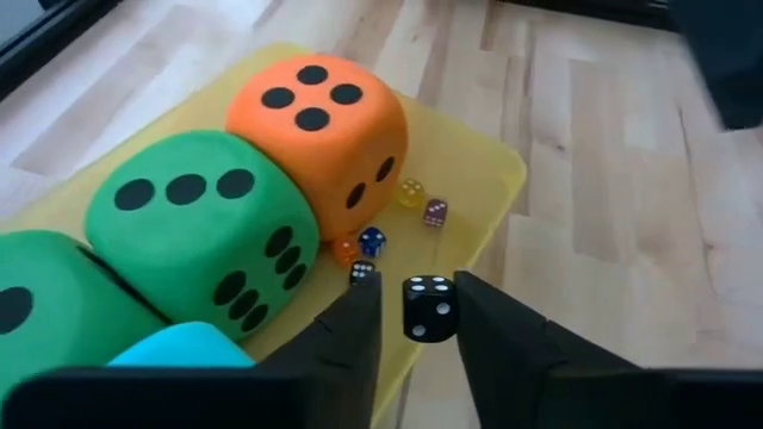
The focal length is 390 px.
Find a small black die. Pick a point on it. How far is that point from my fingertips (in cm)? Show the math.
Where the fingertips would meet: at (420, 285), depth ≈ 11.0 cm
Small black die: at (426, 306), depth ≈ 10.0 cm
Forward = object depth - fingertip depth = 10.0 - 11.0 = -1.0 cm
Right of the fingertips ≈ 0.1 cm
Down from the fingertips ≈ 0.4 cm
Total distance = √(forward² + right² + down²) = √((-1.0)² + 0.1² + 0.4²) = 1.1 cm
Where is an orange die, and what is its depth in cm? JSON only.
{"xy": [317, 119], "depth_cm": 19.2}
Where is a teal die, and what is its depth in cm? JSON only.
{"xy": [179, 349], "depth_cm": 12.5}
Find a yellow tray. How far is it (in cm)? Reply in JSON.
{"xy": [478, 167], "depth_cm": 23.1}
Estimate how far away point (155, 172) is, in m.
0.172
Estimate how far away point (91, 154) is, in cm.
27.9
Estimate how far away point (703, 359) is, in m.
0.218
